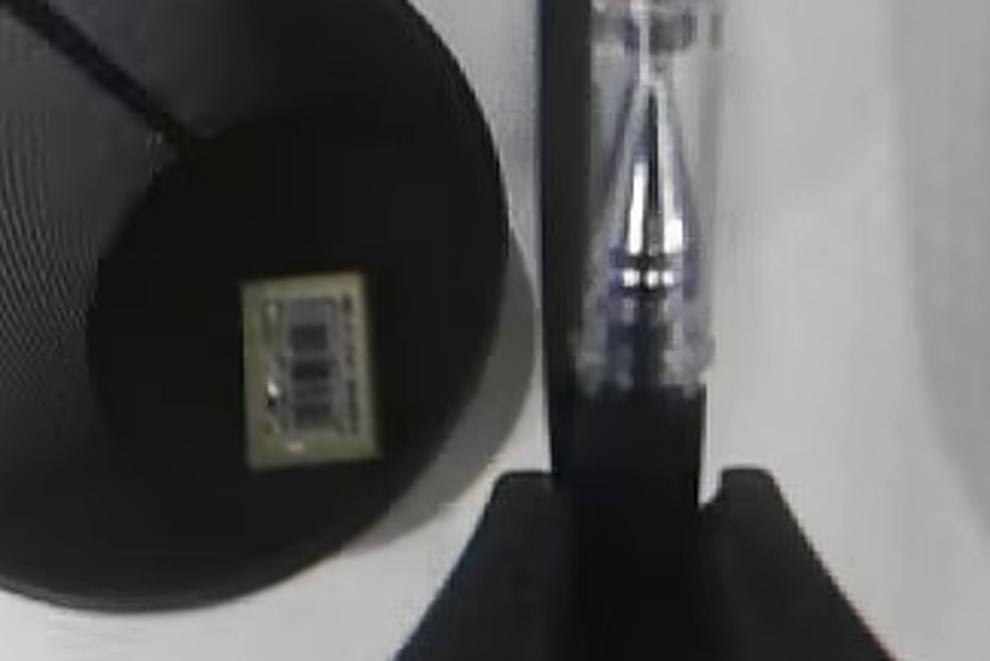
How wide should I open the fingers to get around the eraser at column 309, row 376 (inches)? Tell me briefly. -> Maybe 0.9 in.
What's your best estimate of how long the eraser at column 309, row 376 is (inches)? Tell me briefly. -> Best guess, 1.3 in.
